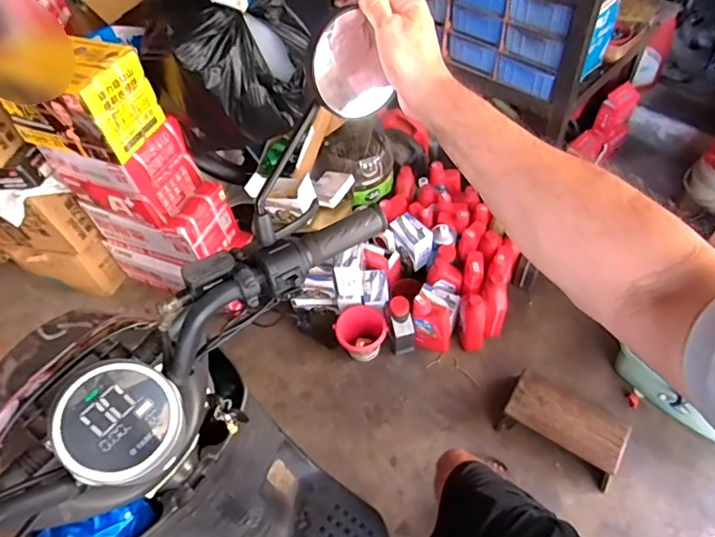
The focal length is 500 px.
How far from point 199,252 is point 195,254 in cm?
2.3

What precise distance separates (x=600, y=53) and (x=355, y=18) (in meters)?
1.69

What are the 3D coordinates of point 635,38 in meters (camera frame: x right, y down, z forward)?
(1.110, -0.917, 1.944)

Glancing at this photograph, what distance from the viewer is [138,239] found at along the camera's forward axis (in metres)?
1.64

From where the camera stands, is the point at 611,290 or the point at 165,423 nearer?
the point at 611,290

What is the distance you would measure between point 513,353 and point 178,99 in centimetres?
125.2

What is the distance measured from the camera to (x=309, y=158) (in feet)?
5.31

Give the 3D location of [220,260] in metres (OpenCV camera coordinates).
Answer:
(-0.142, -0.008, 0.522)

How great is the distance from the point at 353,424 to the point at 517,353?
0.58m

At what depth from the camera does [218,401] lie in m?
0.71

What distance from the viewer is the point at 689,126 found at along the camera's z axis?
7.354 ft

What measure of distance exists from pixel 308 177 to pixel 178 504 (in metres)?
1.00

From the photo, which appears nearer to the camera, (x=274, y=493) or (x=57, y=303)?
(x=274, y=493)

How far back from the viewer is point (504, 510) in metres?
0.65

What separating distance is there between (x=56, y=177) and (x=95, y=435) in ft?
4.22

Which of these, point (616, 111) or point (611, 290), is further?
point (616, 111)

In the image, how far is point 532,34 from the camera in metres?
1.58

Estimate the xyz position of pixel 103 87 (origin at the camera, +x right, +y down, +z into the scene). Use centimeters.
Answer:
(-58.2, -41.4, 116.0)

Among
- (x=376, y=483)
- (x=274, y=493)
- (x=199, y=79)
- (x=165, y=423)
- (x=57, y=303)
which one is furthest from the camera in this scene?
(x=57, y=303)

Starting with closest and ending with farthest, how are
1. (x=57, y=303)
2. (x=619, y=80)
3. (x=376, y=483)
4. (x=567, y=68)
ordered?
(x=376, y=483) → (x=567, y=68) → (x=57, y=303) → (x=619, y=80)

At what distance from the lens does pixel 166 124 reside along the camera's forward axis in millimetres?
1378

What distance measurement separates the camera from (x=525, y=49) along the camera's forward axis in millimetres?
1638

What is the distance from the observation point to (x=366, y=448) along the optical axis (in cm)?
143.3
